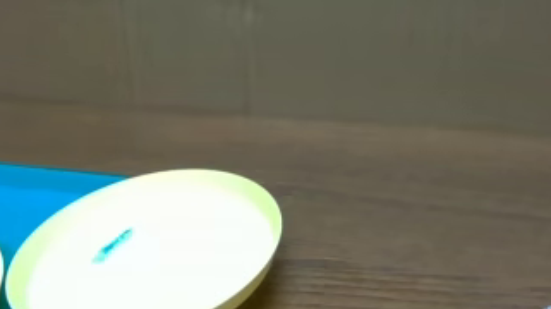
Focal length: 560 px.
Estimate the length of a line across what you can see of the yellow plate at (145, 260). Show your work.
Physical size ≈ 17.9 cm
Opposite edges: (10, 307), (281, 216)
Apparent size = √((281 − 10)² + (307 − 216)²) = 286 px
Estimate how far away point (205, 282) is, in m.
0.371
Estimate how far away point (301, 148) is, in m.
0.573
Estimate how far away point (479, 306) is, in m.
0.359
